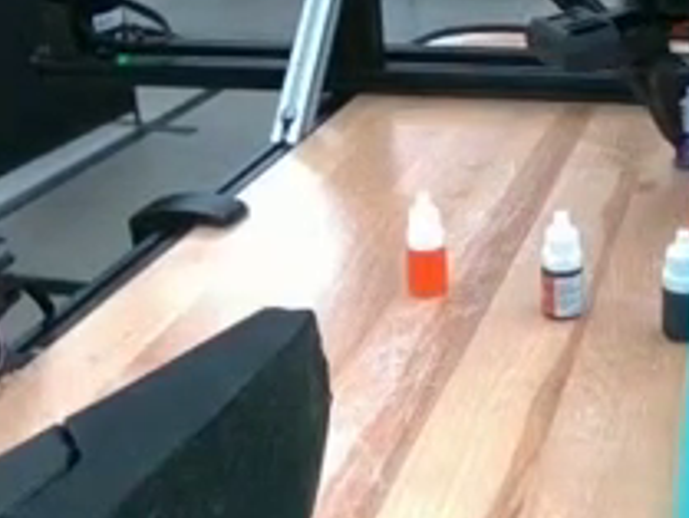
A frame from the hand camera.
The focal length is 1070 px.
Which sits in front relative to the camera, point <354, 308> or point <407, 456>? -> point <407, 456>
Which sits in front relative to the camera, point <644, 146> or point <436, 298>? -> point <436, 298>
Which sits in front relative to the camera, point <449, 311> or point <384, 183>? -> point <449, 311>
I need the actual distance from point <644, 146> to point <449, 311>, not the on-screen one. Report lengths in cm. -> approximately 23.6 centimetres
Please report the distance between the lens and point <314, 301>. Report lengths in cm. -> approximately 51.6 centimetres
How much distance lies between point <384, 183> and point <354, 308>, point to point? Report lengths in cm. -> approximately 15.4 centimetres
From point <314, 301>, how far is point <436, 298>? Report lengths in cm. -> approximately 5.7 centimetres
